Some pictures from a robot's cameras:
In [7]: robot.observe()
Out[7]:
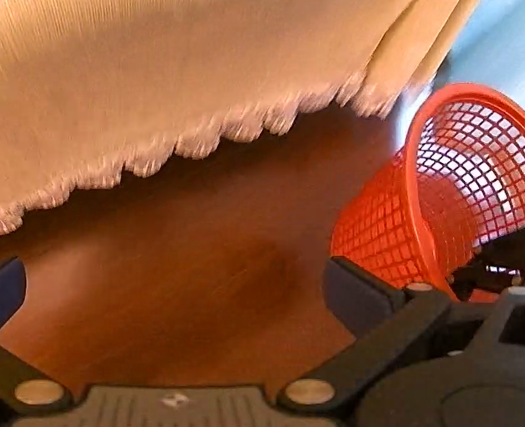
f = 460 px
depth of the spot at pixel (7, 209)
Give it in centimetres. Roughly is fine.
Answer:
35
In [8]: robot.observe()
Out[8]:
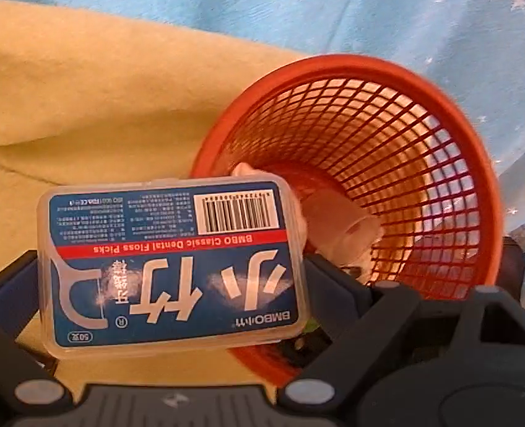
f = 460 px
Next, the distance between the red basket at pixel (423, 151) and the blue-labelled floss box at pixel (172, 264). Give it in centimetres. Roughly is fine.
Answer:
27
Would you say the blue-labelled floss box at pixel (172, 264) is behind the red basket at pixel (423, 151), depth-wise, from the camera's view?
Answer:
no
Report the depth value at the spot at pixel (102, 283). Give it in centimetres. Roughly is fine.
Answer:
12
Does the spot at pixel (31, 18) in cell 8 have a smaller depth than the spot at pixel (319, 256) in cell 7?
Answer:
yes
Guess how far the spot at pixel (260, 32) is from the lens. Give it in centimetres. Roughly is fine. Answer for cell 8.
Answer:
46
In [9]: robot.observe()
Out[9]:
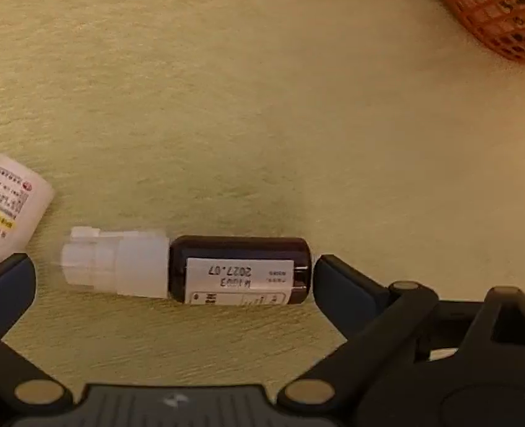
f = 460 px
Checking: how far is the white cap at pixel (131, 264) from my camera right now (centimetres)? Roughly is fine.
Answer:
15
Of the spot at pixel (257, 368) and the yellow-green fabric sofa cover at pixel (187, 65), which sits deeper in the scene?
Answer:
yellow-green fabric sofa cover at pixel (187, 65)
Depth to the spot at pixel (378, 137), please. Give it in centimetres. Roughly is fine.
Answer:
21
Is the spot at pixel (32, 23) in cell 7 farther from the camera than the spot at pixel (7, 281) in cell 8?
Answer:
yes
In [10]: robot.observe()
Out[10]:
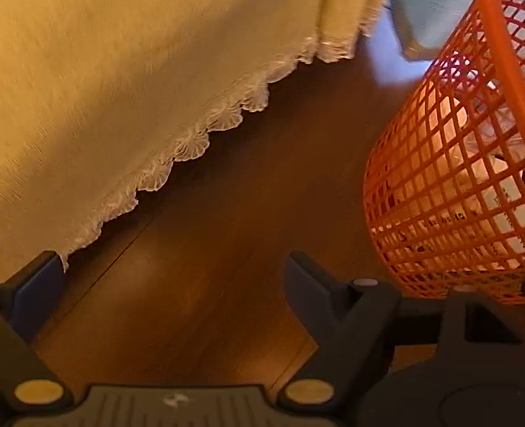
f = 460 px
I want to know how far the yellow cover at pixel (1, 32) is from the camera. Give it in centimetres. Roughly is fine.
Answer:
20
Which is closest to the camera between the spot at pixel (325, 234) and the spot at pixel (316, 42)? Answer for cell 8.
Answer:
spot at pixel (325, 234)
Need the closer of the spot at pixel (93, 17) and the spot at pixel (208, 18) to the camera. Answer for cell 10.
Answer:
spot at pixel (93, 17)
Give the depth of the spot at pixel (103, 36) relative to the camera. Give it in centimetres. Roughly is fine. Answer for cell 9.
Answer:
20
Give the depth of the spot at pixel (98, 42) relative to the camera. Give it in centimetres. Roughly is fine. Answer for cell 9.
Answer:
20
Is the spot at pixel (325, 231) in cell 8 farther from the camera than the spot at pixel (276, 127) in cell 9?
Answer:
yes
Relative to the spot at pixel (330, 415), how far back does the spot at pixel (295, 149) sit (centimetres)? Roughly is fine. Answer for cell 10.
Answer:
59
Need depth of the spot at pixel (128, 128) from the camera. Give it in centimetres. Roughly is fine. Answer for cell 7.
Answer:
35
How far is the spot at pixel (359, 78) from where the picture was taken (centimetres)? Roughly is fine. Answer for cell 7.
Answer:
53
